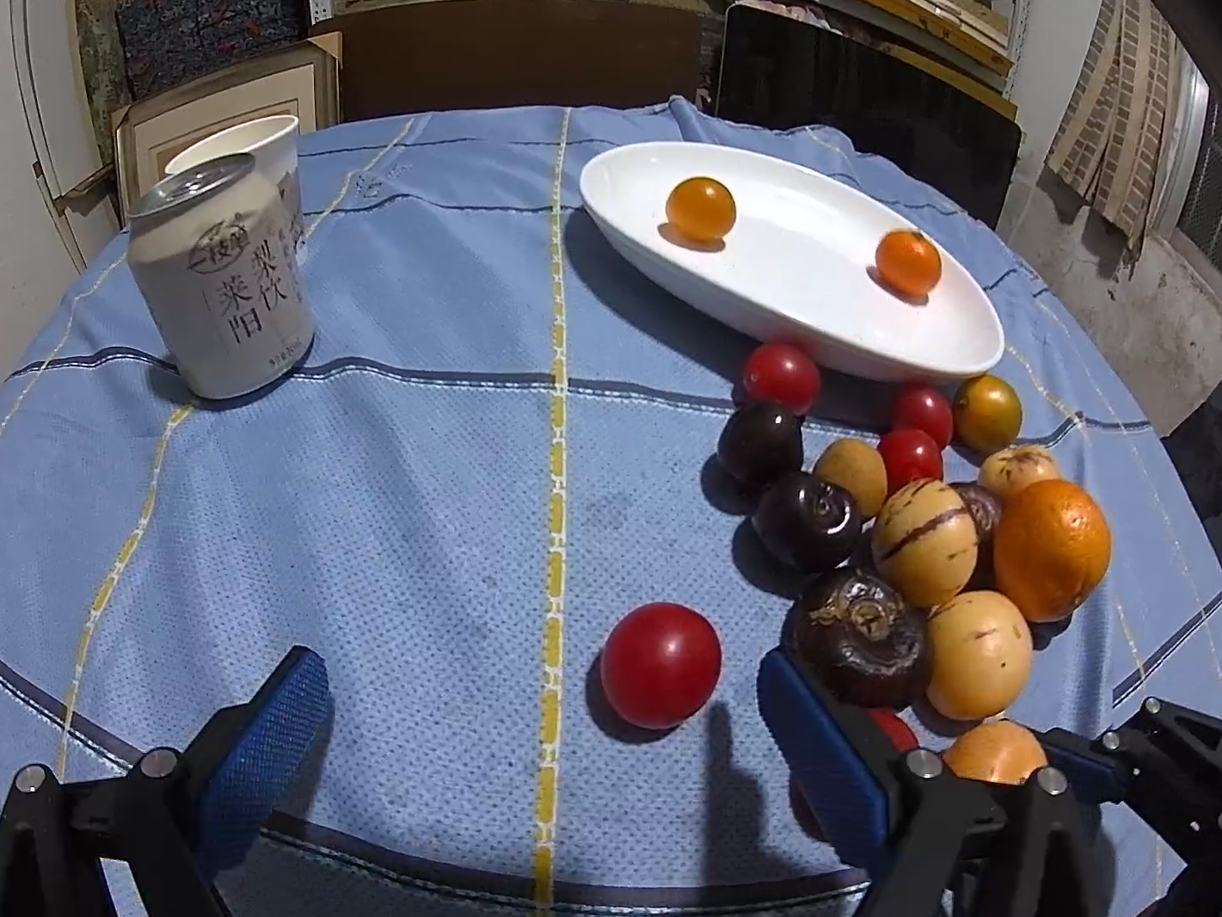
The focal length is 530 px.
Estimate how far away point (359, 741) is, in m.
0.120
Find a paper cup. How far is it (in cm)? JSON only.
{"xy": [273, 138], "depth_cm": 17.8}
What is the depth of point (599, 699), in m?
0.130
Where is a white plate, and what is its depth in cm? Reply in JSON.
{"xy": [789, 274], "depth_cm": 24.7}
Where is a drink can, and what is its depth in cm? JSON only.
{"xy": [211, 251], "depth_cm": 13.7}
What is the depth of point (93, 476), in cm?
16.3
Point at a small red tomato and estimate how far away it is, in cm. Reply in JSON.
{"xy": [660, 659], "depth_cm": 11.3}
